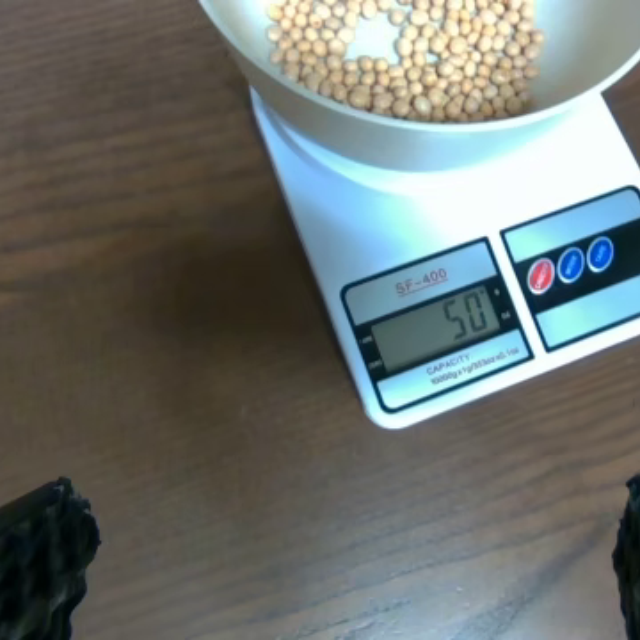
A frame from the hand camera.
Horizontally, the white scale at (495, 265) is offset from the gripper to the right.
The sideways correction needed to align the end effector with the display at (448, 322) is 0.037 m to the right.
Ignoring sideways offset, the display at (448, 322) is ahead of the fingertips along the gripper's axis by 0.144 m.
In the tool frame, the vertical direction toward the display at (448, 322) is down.
